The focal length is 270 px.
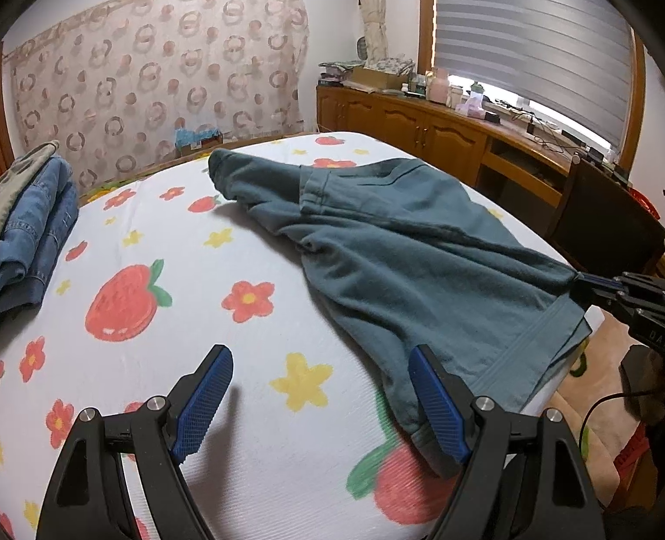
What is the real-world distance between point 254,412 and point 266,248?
4.92 inches

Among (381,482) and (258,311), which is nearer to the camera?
(381,482)

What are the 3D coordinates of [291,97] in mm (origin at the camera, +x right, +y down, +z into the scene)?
(-292, -1325, 1730)

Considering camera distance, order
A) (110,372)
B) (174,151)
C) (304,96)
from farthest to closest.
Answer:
(304,96)
(174,151)
(110,372)

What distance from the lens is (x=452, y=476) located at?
0.084 m

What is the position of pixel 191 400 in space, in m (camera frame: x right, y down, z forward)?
(-0.046, 0.043, 0.072)

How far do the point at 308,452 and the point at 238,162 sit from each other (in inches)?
8.99

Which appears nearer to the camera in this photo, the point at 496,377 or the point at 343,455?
the point at 343,455

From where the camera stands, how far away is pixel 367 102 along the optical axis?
1.472 meters

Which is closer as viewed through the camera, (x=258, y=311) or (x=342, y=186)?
(x=258, y=311)

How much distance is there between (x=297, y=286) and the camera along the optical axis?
0.575ft

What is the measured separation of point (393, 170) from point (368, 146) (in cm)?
13.6

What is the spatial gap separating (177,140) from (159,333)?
6.153 ft

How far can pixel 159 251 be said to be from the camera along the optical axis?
0.647ft

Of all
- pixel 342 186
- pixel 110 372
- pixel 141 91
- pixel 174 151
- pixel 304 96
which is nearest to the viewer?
pixel 110 372

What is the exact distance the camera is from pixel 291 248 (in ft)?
0.671

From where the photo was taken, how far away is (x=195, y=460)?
89mm

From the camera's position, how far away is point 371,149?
0.386m

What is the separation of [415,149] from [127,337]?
1516mm

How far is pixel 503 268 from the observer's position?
17.5cm

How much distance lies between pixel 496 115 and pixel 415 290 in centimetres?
155.6

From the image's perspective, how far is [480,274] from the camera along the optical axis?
0.547 ft

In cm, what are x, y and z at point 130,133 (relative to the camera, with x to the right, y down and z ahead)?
(-135.1, -95.9, 125.9)
